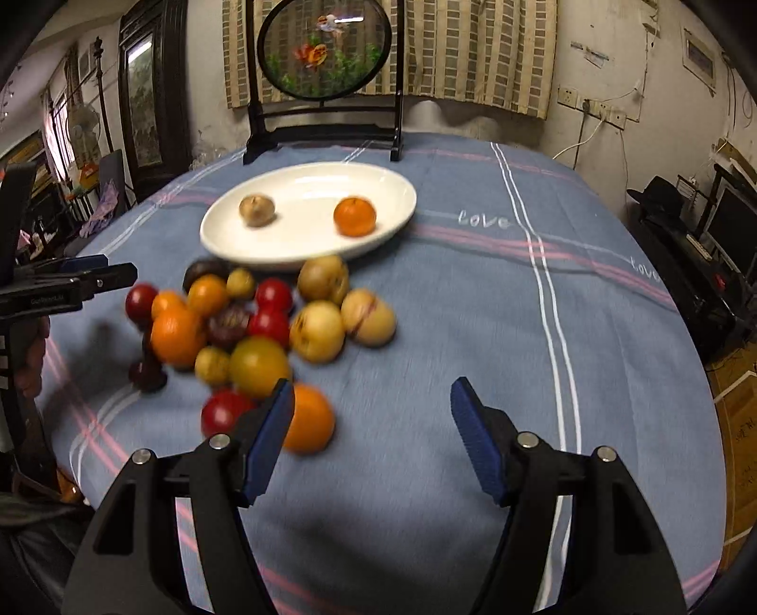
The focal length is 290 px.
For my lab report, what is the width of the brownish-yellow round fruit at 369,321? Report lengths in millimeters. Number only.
40
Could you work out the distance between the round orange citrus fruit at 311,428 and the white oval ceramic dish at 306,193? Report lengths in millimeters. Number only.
340
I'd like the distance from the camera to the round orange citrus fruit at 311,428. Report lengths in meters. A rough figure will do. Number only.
0.14
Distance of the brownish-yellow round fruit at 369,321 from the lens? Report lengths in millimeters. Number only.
187
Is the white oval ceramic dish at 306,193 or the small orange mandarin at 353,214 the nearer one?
small orange mandarin
